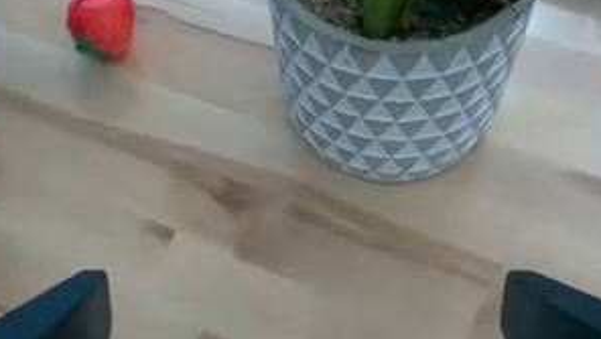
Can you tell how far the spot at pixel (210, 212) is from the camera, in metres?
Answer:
0.394 metres
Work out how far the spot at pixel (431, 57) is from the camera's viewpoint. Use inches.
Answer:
11.7 inches
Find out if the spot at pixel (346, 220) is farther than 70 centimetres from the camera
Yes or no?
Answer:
no
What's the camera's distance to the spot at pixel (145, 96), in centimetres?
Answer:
44.1 centimetres
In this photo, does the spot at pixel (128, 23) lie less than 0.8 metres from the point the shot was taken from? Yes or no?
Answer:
yes
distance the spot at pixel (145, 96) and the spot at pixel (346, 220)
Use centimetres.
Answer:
16.2 centimetres
